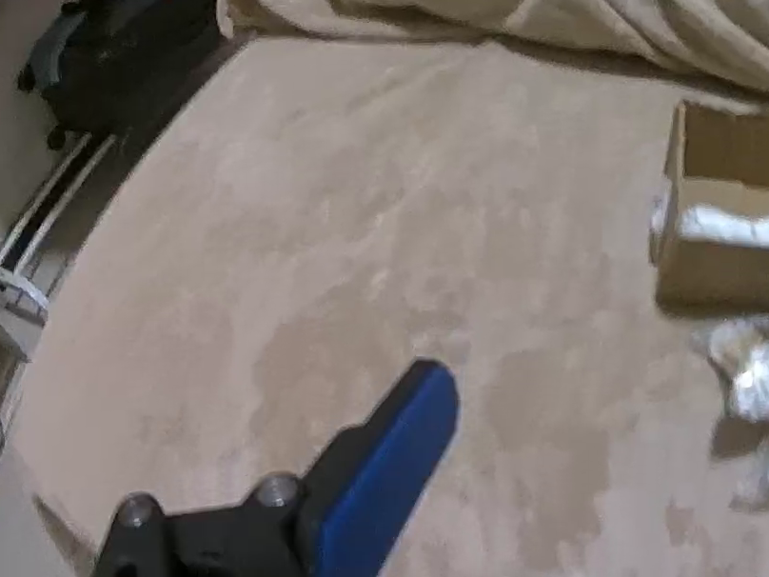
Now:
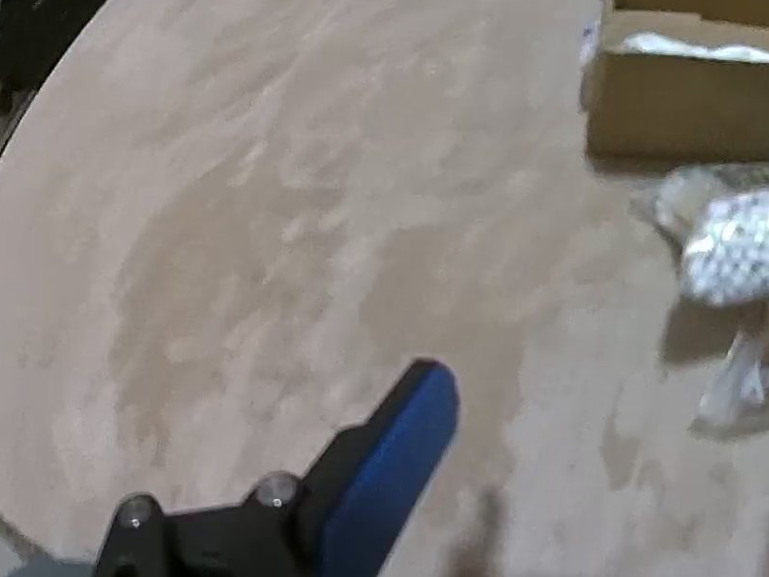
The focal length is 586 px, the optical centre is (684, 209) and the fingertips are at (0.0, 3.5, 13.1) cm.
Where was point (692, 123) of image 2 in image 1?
[737, 283]
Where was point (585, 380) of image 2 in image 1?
[655, 467]
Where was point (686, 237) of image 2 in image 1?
[732, 372]
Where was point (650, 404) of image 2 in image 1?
[701, 486]
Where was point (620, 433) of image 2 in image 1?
[678, 506]
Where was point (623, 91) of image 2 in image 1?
[686, 262]
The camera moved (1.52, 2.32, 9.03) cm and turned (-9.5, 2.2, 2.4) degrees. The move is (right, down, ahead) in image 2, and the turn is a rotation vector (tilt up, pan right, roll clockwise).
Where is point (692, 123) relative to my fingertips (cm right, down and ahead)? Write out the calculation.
Same point in image 1: (737, 283)
Lens distortion: small
Corrected for the turn = (737, 283) rotated by (9.5, -2.2, -2.4) degrees = (715, 184)
Disparity in y = 184 - 123 = 61 px
Pixels from centre = 184 - 209 = -25 px
Depth = (focal length * move down - pixels from centre * move ahead) / disparity = (586 * 2.32 - (-25) * 9.03) / 61 = (1359.52 - (-225.75)) / 61 = 1585.27 / 61 = 26.0 cm
Right of the camera = (x - centre x) * depth / focal length = (692 - 684) * 26.0 / 586 = 0.4 cm
Down from the camera = (y - centre y) * depth / focal length = (123 - 209) * 26.0 / 586 = -3.8 cm
Offset = (right, down, depth) - fingertips = (0.4, -3.8, 26.0) - (0.0, 3.5, 13.1) = (0.4, -7.3, 12.9) cm
Would the fingertips close on that exact spot? no
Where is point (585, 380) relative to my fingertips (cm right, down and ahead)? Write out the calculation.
Same point in image 1: (655, 467)
Lens distortion: large, but it mostly cancels out here
Corrected for the turn = (655, 467) rotated by (9.5, -2.2, -2.4) degrees = (643, 360)
Disparity in x = 643 - 585 = 58 px
Pixels from centre = 643 - 684 = -41 px
Depth = (focal length * move right - pixels from centre * move ahead) / disparity = (586 * 1.52 - (-41) * 9.03) / 58 = (890.72 - (-370.23)) / 58 = 1260.95 / 58 = 21.7 cm
Right of the camera ~ -3.8 cm
Down from the camera ~ 6.6 cm
Offset = (right, down, depth) - fingertips = (-3.8, 6.6, 21.7) - (0.0, 3.5, 13.1) = (-3.8, 3.1, 8.6) cm
Would the fingertips close on that exact spot? no
